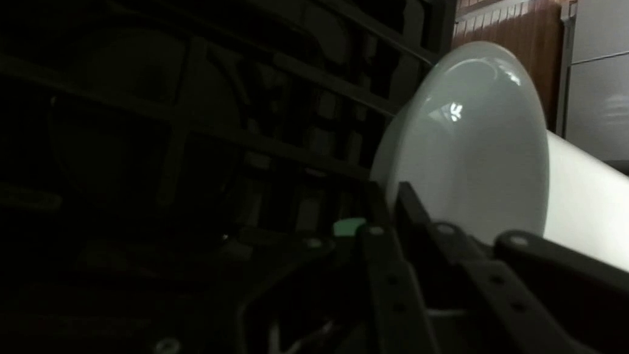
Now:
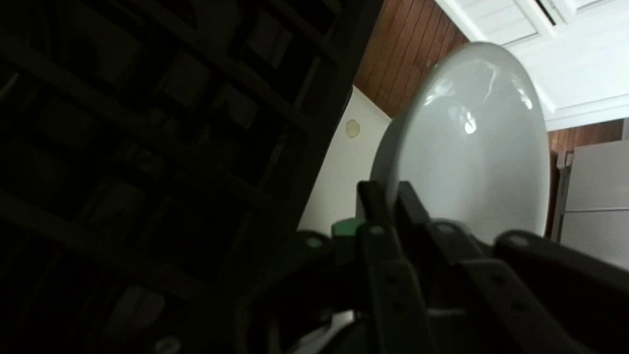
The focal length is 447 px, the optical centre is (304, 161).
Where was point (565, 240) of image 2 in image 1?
[573, 92]
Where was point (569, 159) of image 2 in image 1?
[572, 10]
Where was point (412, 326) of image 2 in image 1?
on the gripper
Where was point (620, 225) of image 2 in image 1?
[624, 68]
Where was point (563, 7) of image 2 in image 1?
out of view
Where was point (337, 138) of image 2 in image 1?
hidden
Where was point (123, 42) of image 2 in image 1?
[281, 93]
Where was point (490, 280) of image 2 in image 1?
on the gripper
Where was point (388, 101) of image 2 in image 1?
out of view
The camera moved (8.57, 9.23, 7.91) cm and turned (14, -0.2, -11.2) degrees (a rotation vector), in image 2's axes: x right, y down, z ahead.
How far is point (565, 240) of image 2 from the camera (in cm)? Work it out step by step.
Same point in image 1: (573, 92)
Lens distortion: small
With the camera's turn undone = (573, 92) rotated by (-14, 0.2, 11.2) degrees = (575, 255)
Parallax in y = 255 - 240 = 15 px
Pixels from centre = 255 - 161 = 94 px
Depth = (focal length * move down - pixels from centre * move ahead) / parallax = (447 * 9.23 - 94 * 7.91) / 15 = (4125.81 - 743.54) / 15 = 3382.27 / 15 = 225.5 cm
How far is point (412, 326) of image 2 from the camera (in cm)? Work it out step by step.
Same point in image 1: it moves with the camera, so can't triangulate
Depth by eye ≈ 8.2 cm
